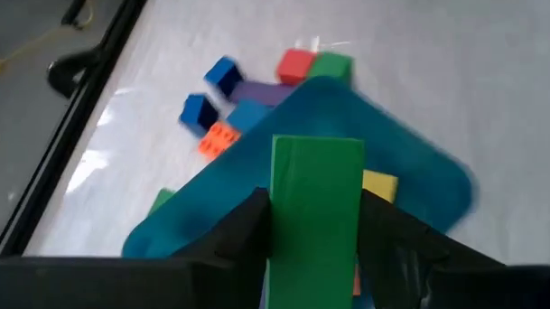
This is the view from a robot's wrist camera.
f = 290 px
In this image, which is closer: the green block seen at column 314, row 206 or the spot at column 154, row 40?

The green block seen at column 314, row 206.

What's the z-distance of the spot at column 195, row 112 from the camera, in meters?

About 0.269 meters.

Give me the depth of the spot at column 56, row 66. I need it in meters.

About 0.368 meters.

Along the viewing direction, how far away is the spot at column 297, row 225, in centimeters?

About 9.1 centimeters.

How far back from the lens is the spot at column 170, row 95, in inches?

About 13.2 inches.

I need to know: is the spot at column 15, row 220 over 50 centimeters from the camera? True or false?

False.

